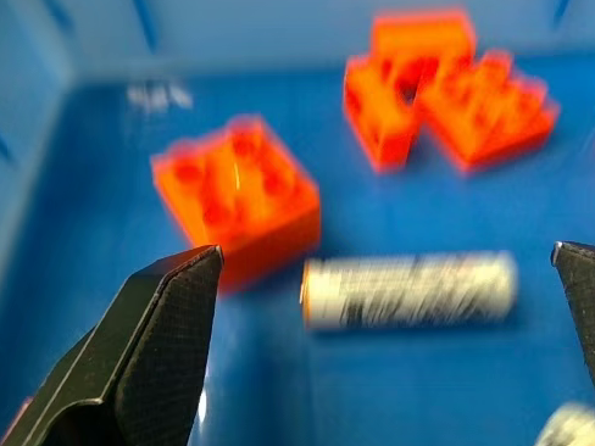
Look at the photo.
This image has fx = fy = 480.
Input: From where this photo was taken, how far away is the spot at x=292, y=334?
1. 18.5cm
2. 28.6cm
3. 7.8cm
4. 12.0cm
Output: 4
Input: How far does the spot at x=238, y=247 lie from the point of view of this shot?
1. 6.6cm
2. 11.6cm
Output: 2
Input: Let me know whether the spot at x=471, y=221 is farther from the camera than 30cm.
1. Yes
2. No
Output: 2
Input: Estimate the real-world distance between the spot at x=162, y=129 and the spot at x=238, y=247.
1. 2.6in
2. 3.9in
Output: 1
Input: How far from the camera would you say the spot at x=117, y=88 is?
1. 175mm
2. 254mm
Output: 1
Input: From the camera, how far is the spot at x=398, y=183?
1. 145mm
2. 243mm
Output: 1
